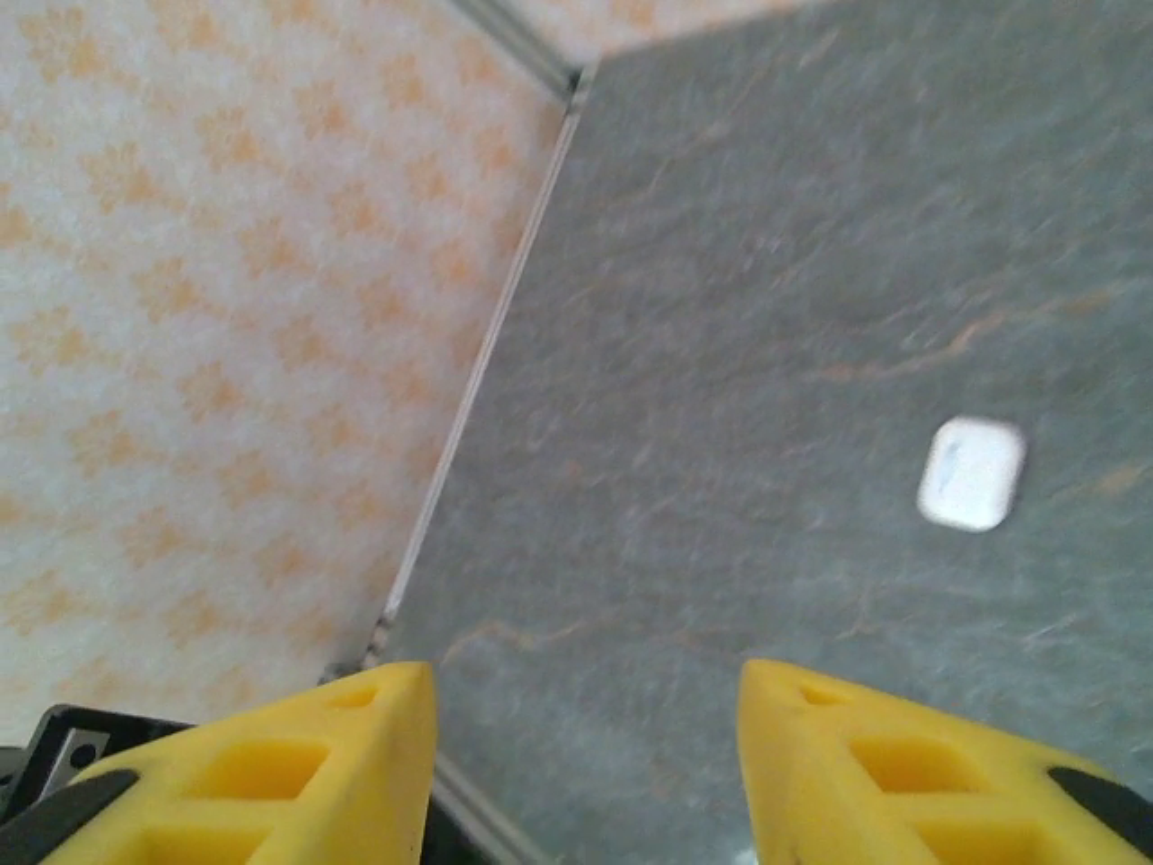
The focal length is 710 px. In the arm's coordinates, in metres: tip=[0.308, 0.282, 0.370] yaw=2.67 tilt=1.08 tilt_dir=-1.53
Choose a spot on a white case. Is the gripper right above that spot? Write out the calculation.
White case: pixel (973, 473)
Spot straight below the gripper: (1084, 727)
Error right in the picture ≈ -0.015 m
Error up in the picture ≈ 0.126 m
Picture right, in the arm's axes = (cos(yaw), sin(yaw)) = (cos(2.67), sin(2.67)) = (-0.891, 0.454)
Picture up, in the arm's axes = (-sin(yaw), cos(yaw)) = (-0.454, -0.891)
Move = error right · picture right + error up · picture up = -0.015 · (-0.891, 0.454) + 0.126 · (-0.454, -0.891) = (-0.044, -0.119) m
Goal = tip + move = (0.308, 0.282) + (-0.044, -0.119) = (0.264, 0.163) m
Distance to move = √((-0.044)² + (-0.119)²) = 0.127 m
Lined up (within 0.02 m)? 0.127 ≥ 0.02, so no
